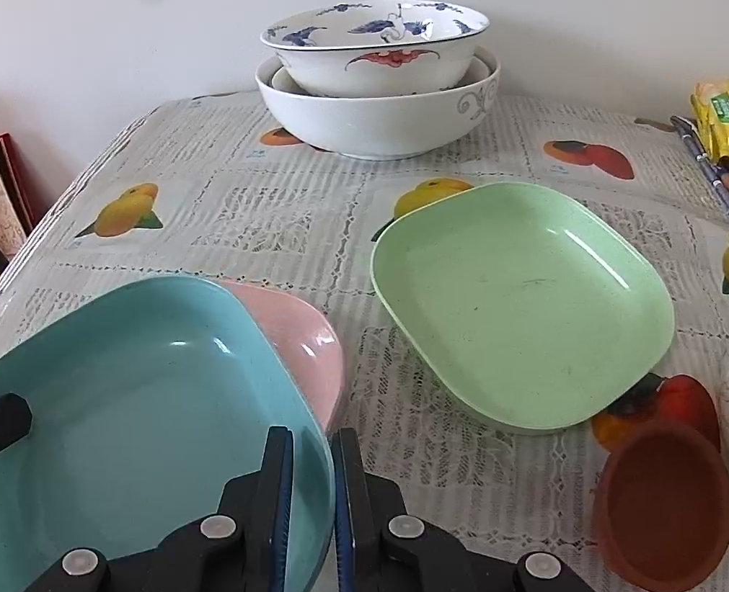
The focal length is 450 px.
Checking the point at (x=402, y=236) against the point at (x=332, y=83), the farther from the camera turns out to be the point at (x=332, y=83).
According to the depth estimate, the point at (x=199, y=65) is 44.5 centimeters from the camera.
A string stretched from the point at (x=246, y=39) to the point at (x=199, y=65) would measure 6.8 centimeters.
